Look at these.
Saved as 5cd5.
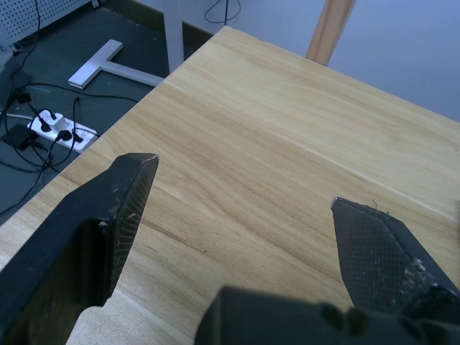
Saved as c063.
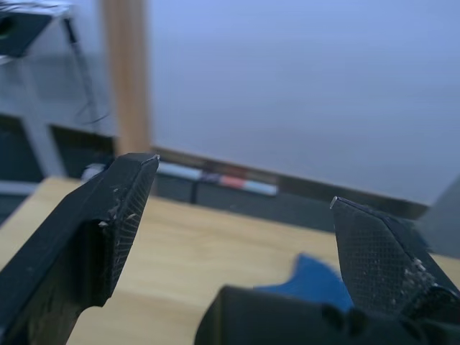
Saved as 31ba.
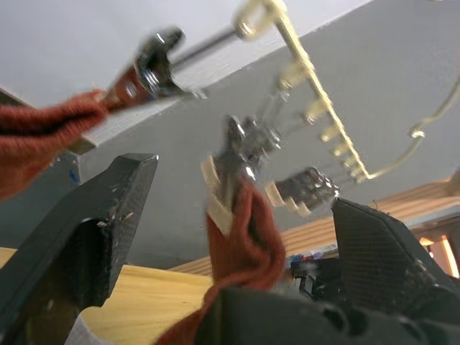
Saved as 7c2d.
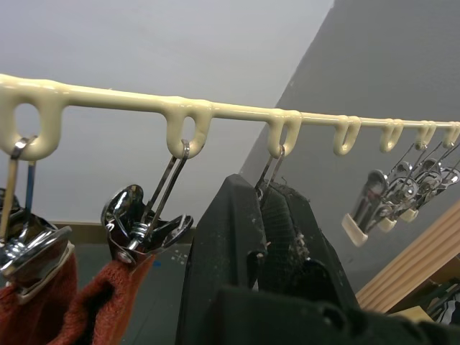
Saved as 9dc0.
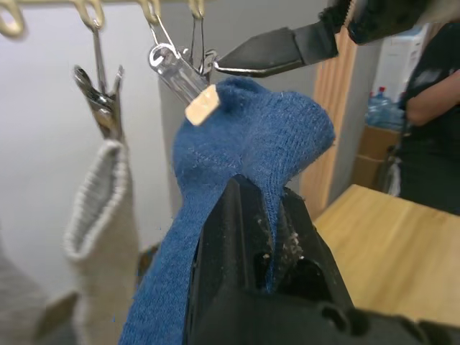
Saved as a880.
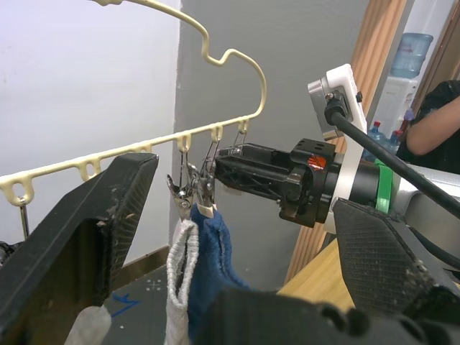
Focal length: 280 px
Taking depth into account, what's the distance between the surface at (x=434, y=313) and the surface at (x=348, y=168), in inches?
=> 5.2
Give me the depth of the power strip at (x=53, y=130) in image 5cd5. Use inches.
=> 47.0
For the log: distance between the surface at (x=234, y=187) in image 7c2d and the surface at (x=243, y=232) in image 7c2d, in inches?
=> 0.8
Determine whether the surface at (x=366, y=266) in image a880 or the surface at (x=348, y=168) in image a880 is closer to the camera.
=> surface at (x=366, y=266) in image a880
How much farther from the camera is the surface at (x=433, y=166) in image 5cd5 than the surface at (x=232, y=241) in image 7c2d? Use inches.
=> 6.0
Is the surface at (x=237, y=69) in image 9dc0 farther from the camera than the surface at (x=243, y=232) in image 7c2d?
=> Yes.
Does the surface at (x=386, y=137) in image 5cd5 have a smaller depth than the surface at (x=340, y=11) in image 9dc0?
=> No.
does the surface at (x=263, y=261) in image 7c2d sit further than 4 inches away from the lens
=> No.
